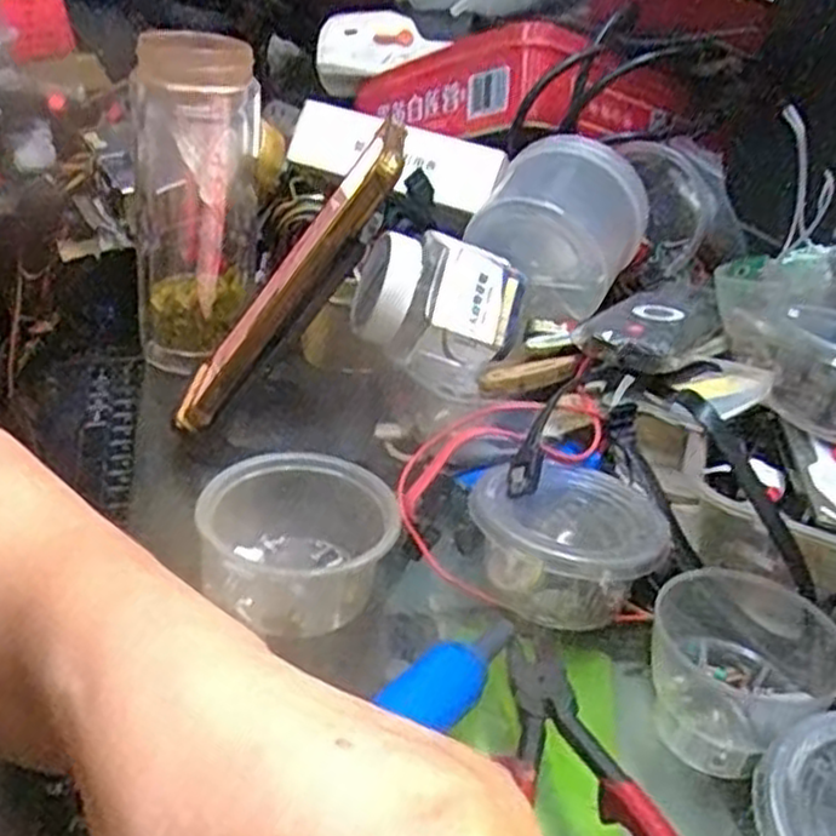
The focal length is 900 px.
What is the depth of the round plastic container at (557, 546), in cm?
37.5
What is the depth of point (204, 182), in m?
0.46
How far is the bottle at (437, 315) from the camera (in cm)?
43.1
